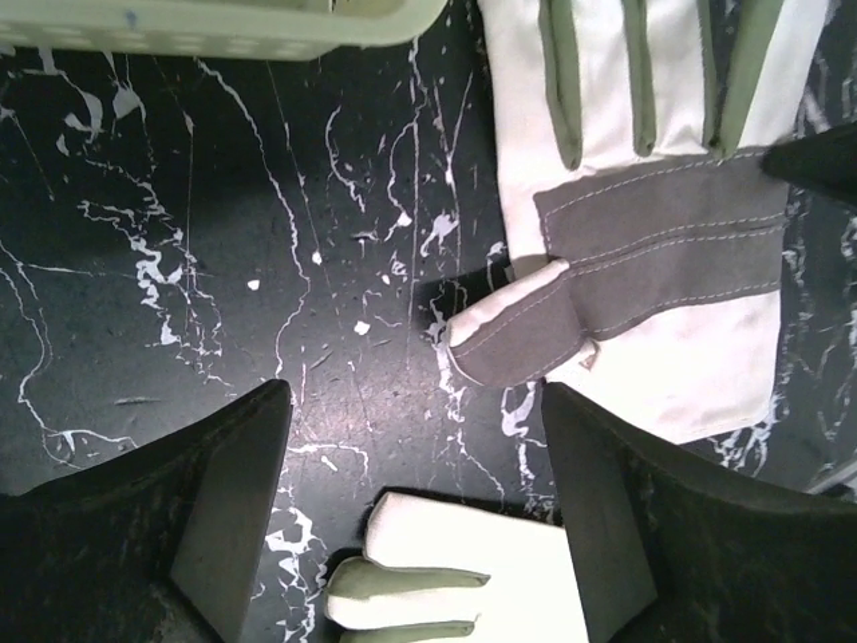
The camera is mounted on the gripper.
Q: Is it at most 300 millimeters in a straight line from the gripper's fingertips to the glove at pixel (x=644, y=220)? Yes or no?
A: Yes.
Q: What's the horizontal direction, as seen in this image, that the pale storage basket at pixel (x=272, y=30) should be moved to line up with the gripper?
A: Right.
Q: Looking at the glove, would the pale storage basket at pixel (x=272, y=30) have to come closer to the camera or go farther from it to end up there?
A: Farther.
